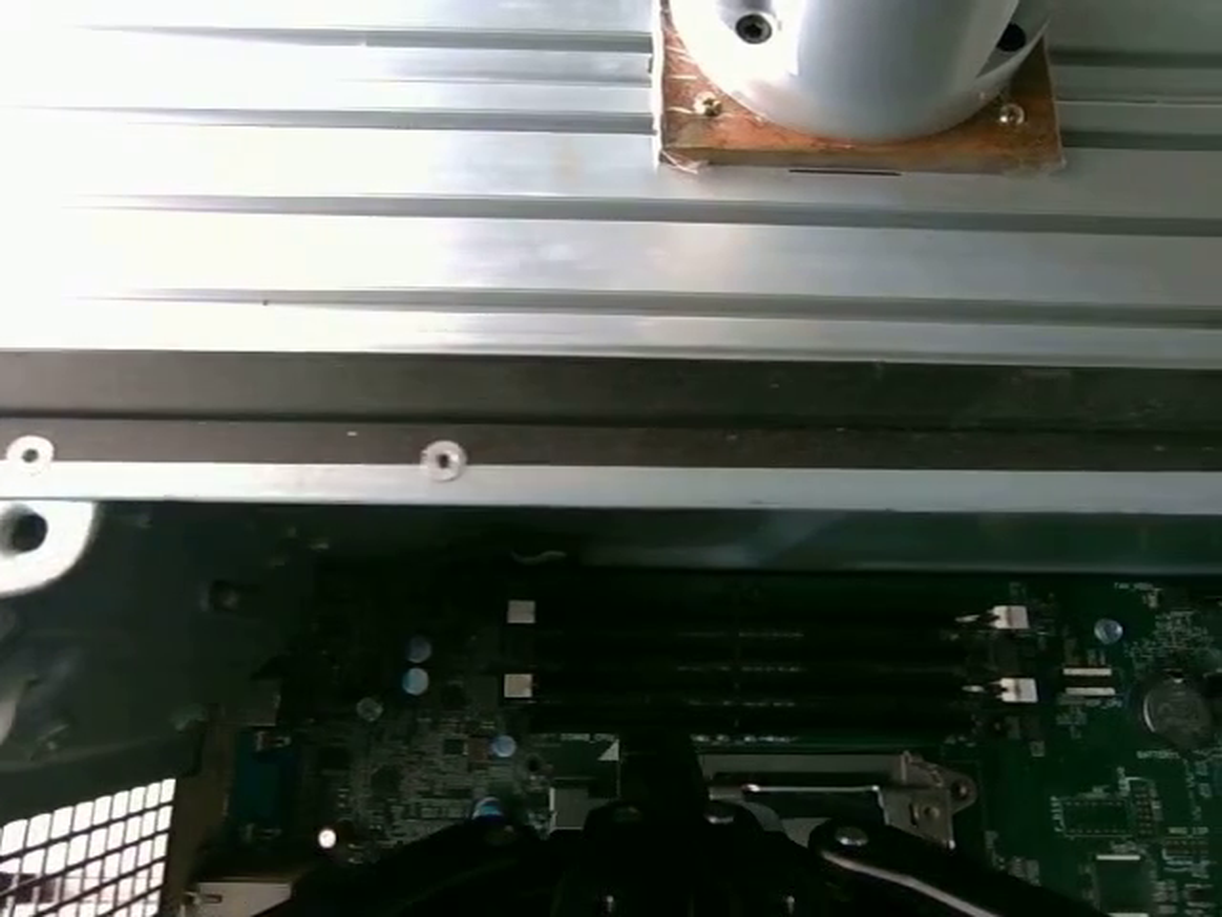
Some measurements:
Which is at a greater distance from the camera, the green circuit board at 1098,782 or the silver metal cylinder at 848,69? the silver metal cylinder
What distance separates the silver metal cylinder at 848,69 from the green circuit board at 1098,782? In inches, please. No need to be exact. 10 inches
